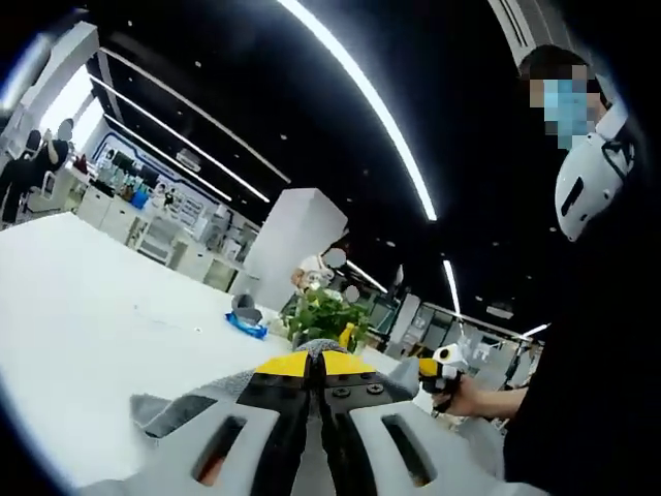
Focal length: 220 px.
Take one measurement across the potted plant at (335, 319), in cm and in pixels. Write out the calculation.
Real span ≈ 33.2 cm
Edges: (293, 316), (368, 323)
Apparent span = sqrt((368 - 293)^2 + (323 - 316)^2) = 75 px
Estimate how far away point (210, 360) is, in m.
0.43
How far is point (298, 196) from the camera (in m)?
4.03
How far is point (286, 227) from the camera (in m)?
3.81
